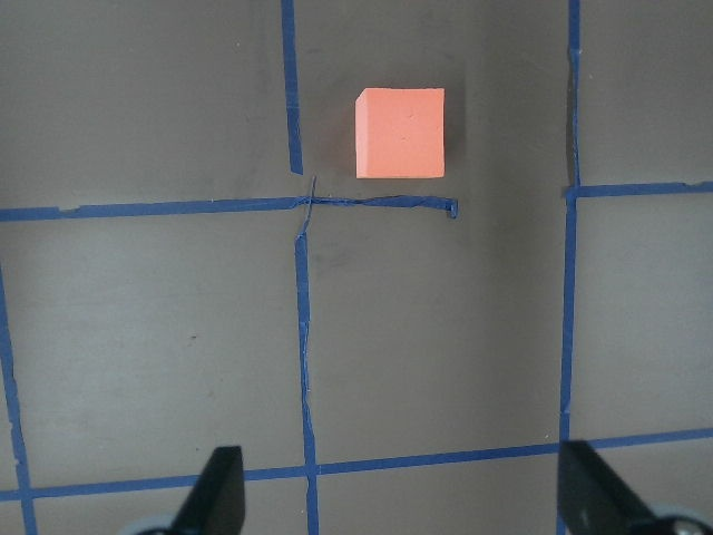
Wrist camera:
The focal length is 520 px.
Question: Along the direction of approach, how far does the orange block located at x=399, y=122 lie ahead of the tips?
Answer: 227 mm

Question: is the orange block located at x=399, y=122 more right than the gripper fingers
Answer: yes

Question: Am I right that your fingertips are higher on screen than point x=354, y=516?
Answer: yes

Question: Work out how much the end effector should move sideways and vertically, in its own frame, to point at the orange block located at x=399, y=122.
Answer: right 15 mm, then up 141 mm

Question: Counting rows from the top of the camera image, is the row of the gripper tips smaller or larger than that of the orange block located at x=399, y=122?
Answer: larger

